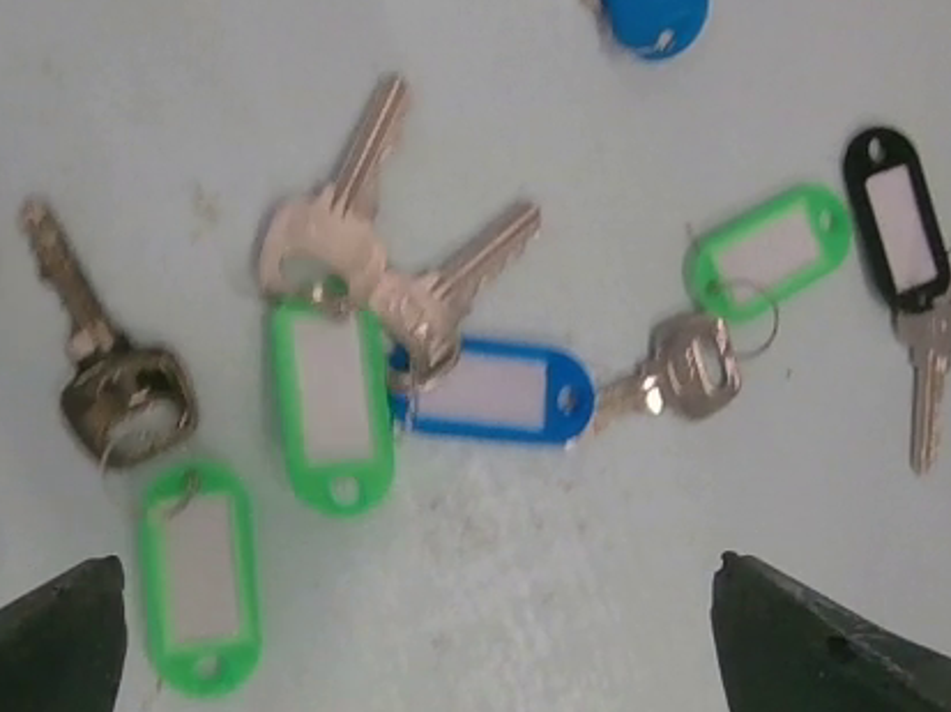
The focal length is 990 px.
**Question:** Suppose a bug flipped the camera feed horizontally. Would the smooth green plastic key tag at pixel column 332, row 399 then show up to the right or left of the blue-tagged key at pixel column 514, row 390?
**Answer:** right

**Question:** To centre the smooth green plastic key tag at pixel column 332, row 399 in view, should the wrist camera pan right or left?
**Answer:** left

